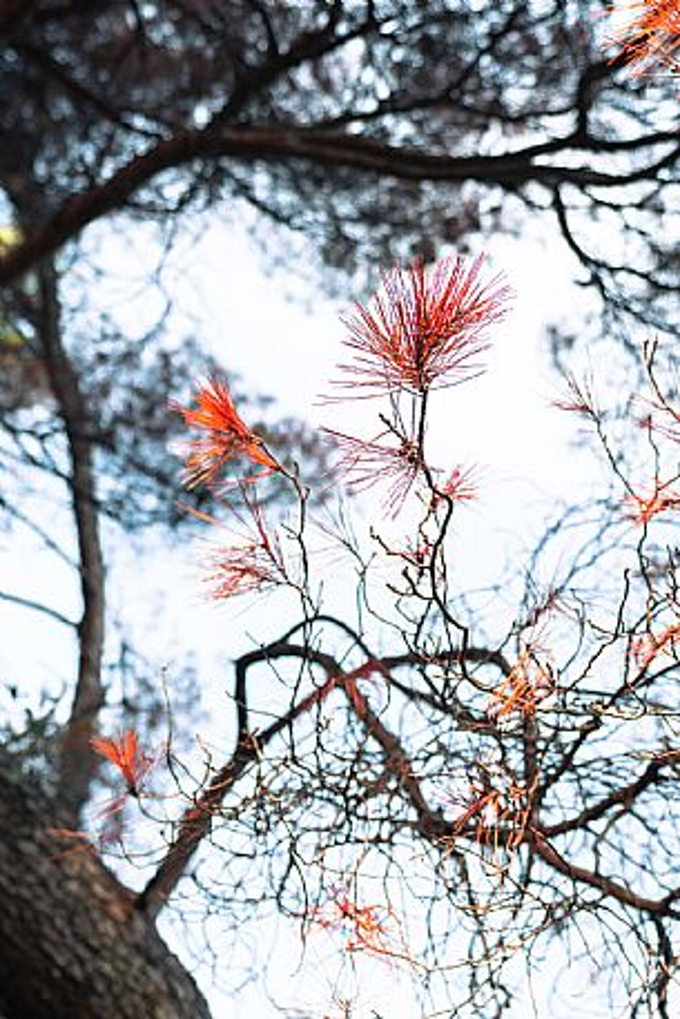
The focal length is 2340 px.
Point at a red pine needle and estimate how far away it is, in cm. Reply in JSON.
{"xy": [424, 326], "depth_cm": 199.3}
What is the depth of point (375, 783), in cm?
232.4
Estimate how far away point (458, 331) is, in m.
1.998
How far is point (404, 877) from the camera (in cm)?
235.1
